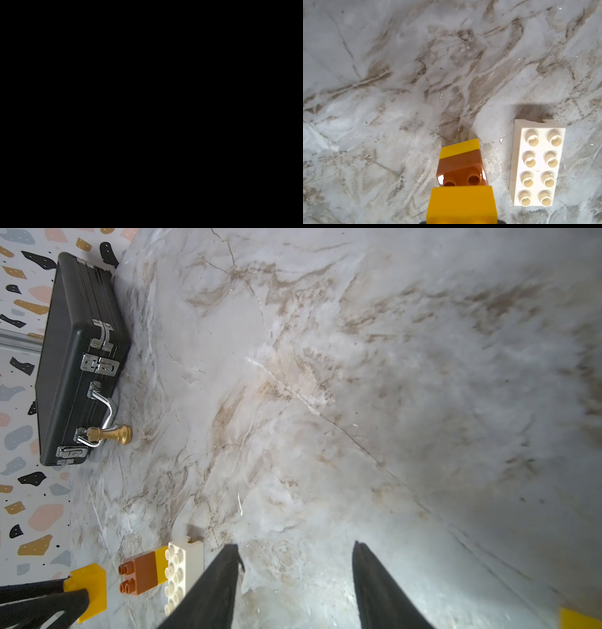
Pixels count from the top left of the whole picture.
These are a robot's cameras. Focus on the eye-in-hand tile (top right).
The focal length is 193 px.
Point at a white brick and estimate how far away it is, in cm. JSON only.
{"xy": [537, 165], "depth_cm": 14.6}
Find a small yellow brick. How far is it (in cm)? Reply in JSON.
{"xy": [461, 205], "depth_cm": 9.0}
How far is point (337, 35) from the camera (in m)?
0.14
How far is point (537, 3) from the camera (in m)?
0.13
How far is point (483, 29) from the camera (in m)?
0.14
